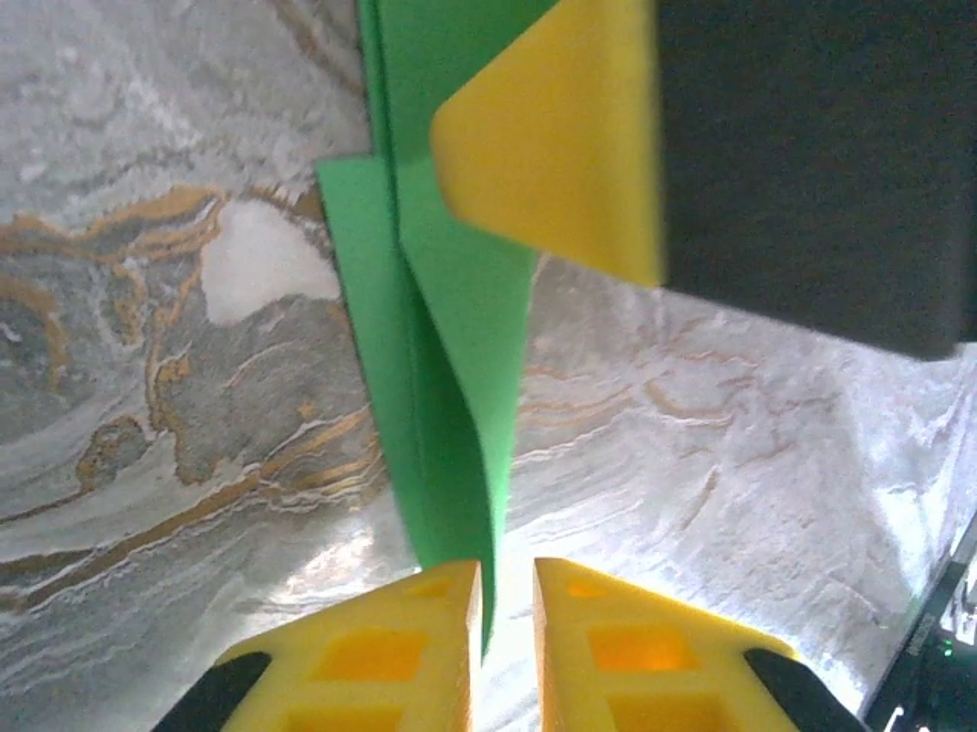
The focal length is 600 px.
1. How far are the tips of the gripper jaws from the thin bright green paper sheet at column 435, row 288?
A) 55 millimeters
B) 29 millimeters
A) 55 millimeters
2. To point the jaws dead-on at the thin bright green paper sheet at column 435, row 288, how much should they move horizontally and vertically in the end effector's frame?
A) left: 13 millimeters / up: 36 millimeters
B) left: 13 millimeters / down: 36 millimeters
A) left: 13 millimeters / up: 36 millimeters
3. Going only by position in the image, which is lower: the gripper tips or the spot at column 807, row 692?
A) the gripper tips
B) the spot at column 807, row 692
B) the spot at column 807, row 692
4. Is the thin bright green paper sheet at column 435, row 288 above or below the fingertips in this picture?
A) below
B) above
B) above
